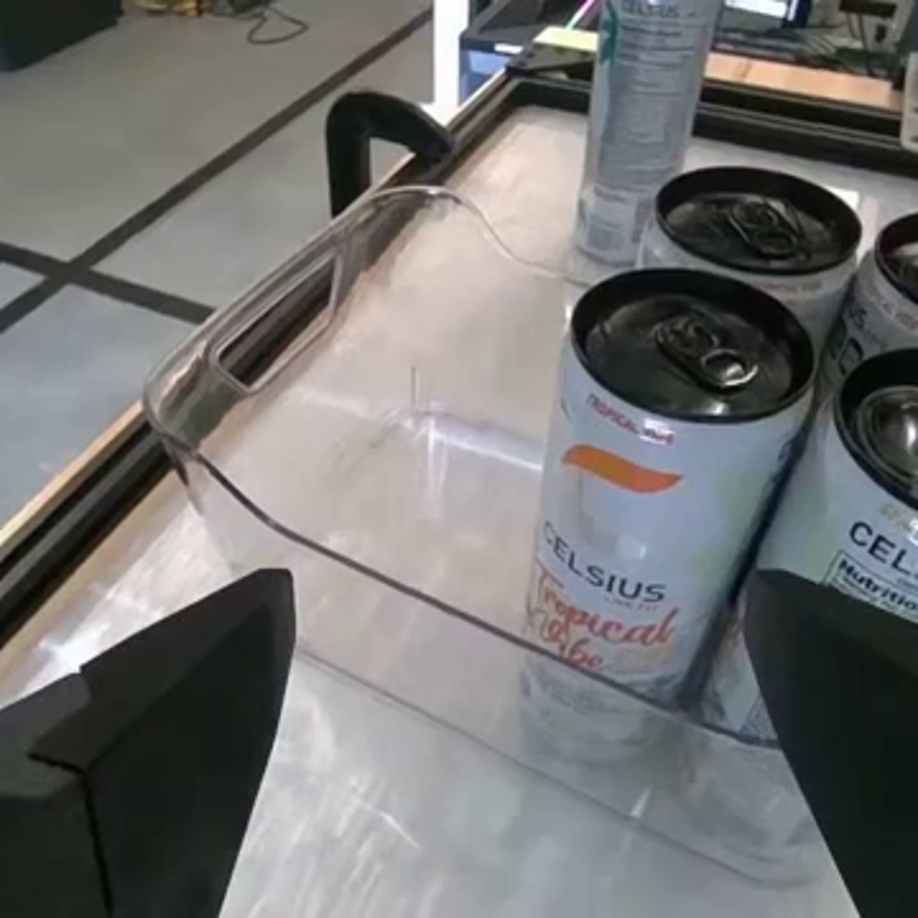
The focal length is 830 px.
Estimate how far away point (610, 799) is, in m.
0.271
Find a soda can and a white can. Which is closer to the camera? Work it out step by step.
Soda can: pixel (748, 225), depth: about 22.0 cm
White can: pixel (613, 220), depth: about 40.7 cm
Comparison: 22.0 < 40.7
Answer: soda can
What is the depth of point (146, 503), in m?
0.363
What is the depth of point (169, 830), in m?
0.071
